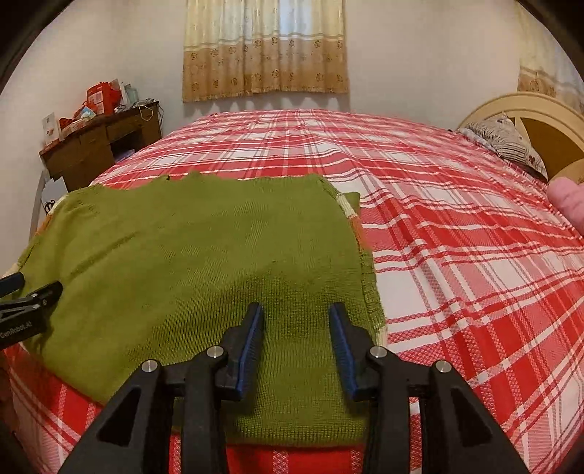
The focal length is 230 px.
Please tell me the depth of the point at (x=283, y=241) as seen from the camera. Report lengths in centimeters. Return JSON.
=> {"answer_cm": 14.4}
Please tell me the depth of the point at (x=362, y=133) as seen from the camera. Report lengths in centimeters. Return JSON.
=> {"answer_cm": 53.7}
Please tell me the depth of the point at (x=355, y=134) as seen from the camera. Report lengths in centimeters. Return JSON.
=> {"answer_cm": 52.0}
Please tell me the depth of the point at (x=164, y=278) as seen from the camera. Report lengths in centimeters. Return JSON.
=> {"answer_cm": 12.3}
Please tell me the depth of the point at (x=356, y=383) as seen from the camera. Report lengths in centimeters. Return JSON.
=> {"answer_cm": 6.4}
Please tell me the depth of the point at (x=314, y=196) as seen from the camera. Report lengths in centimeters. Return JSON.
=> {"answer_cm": 19.6}
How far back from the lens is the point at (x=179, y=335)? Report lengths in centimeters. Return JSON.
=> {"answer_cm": 9.7}
